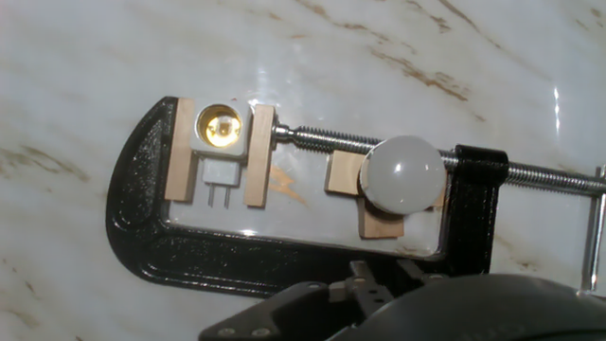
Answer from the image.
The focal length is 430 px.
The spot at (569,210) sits 35.8 cm from the camera.
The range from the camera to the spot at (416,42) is 35.5 cm.
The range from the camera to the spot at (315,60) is 34.9 cm.
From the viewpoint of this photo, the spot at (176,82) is 34.1 cm away.
